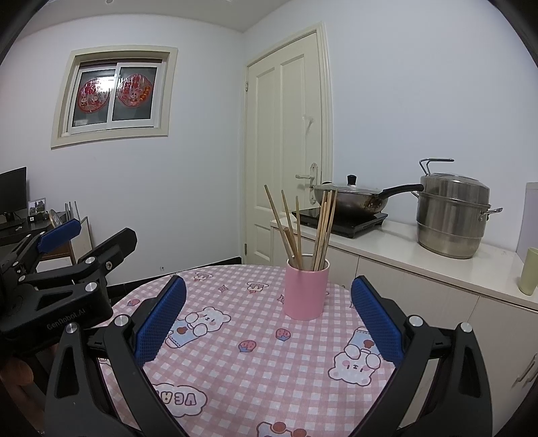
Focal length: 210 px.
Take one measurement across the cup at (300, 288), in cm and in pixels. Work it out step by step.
Actual span ≈ 7.6 cm
Endpoints: (284, 288), (326, 290)
Apparent span = √((326 − 284)² + (290 − 288)²) = 42 px
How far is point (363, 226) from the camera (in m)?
0.665
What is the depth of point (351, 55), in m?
0.845
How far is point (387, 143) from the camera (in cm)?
84.2
